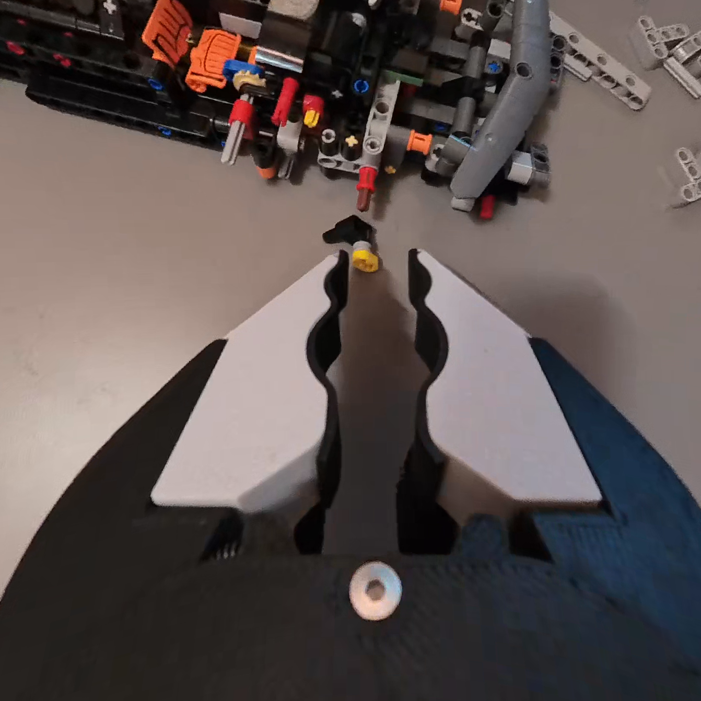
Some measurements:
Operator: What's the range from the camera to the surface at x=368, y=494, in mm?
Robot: 160
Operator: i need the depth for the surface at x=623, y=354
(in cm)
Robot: 16.7
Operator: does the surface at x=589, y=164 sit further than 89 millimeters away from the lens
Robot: Yes
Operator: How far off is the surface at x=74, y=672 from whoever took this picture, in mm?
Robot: 50
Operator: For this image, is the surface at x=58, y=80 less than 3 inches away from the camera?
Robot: No
